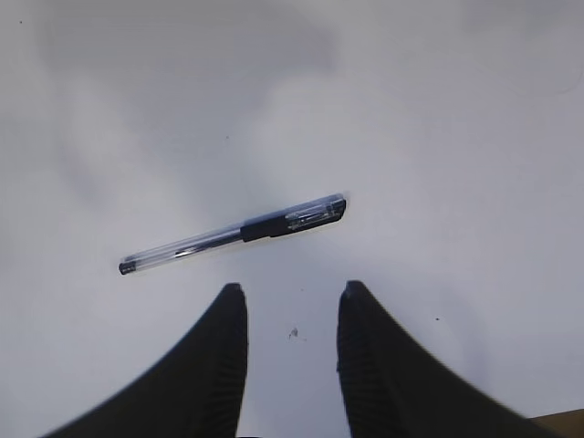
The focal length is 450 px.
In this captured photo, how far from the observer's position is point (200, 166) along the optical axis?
27.7 cm

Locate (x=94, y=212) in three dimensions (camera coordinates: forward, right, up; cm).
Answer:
(28.8, -12.7, -0.7)

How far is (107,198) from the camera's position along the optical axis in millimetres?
285

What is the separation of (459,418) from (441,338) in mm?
256

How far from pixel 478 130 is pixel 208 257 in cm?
18.4

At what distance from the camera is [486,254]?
28.4 cm

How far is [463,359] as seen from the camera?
303 mm

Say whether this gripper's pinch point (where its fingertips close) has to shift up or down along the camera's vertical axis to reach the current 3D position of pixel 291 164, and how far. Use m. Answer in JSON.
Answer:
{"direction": "up", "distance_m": 0.048}

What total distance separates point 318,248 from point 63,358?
19.6cm

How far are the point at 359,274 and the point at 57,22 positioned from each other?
0.772 ft

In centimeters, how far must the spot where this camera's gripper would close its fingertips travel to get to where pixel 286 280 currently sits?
17.5

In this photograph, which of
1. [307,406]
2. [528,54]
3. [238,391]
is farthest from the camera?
[307,406]

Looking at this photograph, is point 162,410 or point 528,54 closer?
point 162,410

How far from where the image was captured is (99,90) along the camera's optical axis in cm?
26.8

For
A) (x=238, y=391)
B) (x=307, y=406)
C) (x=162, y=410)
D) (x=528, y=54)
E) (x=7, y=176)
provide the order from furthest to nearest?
(x=307, y=406) → (x=7, y=176) → (x=528, y=54) → (x=238, y=391) → (x=162, y=410)

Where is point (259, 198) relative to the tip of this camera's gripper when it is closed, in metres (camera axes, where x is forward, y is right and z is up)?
(0.160, -0.020, 0.027)

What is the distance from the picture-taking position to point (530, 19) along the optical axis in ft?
0.814

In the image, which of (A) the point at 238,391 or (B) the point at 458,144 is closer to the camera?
(A) the point at 238,391

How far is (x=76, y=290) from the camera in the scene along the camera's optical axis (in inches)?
11.90

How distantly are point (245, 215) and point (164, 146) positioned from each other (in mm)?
65

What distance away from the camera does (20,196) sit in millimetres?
287

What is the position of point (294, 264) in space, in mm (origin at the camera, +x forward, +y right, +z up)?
(291, 0, -41)

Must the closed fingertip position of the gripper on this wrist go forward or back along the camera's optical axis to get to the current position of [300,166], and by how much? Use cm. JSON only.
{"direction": "forward", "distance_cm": 15.3}

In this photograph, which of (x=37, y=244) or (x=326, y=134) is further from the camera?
(x=37, y=244)

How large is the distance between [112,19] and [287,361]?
0.241 meters

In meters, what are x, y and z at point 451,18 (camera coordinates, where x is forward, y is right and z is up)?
(0.250, 0.087, 0.101)

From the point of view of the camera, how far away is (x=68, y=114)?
273mm
